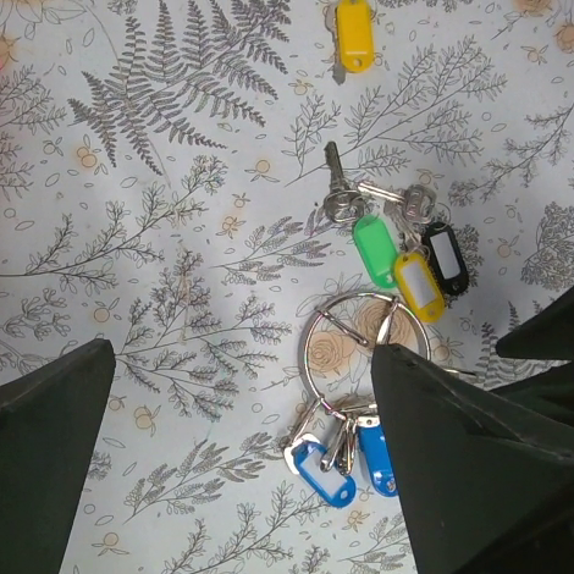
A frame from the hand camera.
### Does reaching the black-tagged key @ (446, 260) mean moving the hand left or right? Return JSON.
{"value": "right"}

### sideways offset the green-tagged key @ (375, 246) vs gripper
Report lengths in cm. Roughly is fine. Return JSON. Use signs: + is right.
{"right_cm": 8}

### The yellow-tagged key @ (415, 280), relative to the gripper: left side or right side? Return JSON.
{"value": "right"}

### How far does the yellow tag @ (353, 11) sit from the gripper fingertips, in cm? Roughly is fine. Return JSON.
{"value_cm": 26}

